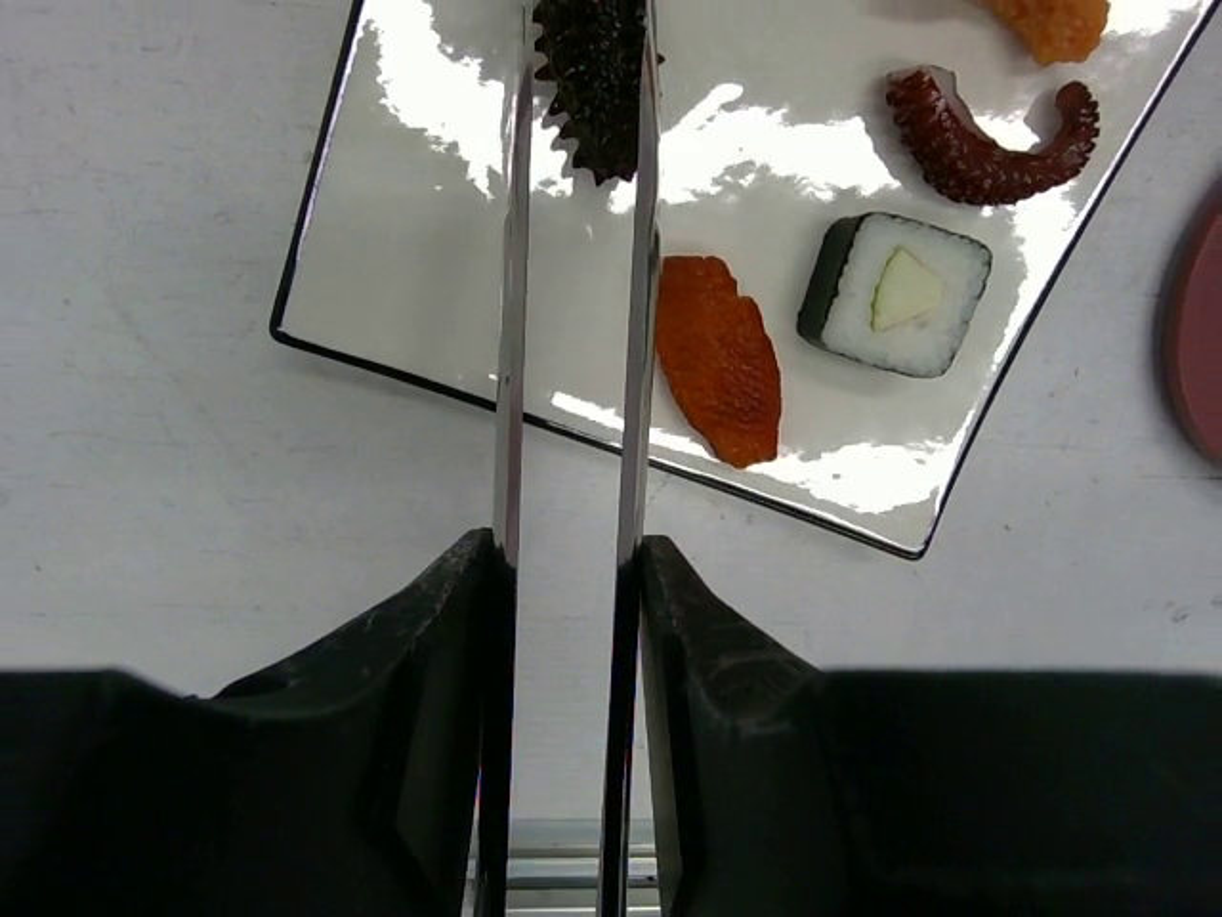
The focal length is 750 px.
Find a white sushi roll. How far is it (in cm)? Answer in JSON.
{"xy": [896, 293], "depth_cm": 20.8}
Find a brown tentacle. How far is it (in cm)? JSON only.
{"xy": [984, 153], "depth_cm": 20.6}
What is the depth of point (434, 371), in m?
0.224
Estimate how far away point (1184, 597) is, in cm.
28.4
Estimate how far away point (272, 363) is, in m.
0.238
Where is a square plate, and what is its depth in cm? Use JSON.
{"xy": [411, 287], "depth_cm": 21.6}
